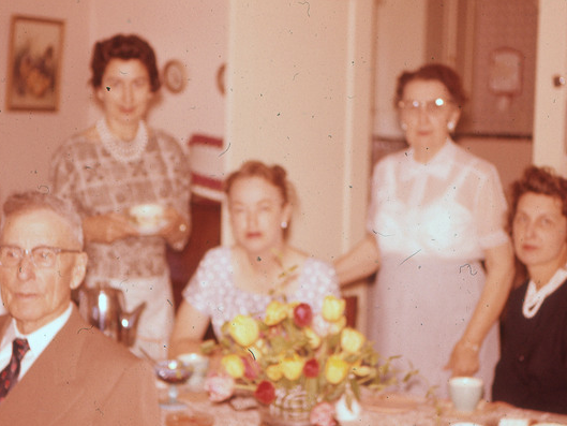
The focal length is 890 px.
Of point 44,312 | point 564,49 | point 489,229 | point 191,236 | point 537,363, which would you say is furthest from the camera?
point 191,236

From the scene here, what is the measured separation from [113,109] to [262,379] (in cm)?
150

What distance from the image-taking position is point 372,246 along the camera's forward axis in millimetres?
3152

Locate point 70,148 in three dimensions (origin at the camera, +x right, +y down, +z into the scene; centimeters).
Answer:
(-74, -22, 311)

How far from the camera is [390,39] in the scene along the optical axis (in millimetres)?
5356

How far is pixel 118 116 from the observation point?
3.09 meters

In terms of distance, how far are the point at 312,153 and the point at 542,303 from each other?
164 centimetres

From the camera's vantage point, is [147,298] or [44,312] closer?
[44,312]

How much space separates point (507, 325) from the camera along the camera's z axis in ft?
8.36

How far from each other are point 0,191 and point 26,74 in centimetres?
60

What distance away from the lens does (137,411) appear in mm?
1668

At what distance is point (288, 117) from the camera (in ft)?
12.5

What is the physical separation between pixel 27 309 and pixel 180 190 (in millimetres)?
1513

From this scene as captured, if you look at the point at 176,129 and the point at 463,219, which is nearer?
the point at 463,219

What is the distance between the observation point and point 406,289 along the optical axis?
3.01 metres

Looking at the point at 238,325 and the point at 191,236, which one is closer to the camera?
the point at 238,325

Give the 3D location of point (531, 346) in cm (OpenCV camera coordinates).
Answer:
(69, 37, 245)

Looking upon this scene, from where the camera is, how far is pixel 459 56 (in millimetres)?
5767

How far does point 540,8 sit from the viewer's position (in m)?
3.66

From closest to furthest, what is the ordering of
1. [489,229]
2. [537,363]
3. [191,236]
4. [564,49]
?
[537,363] < [489,229] < [564,49] < [191,236]

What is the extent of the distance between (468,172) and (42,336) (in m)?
1.67

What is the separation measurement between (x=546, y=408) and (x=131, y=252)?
4.90 feet

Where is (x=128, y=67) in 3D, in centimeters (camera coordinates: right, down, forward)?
(-53, -50, 302)
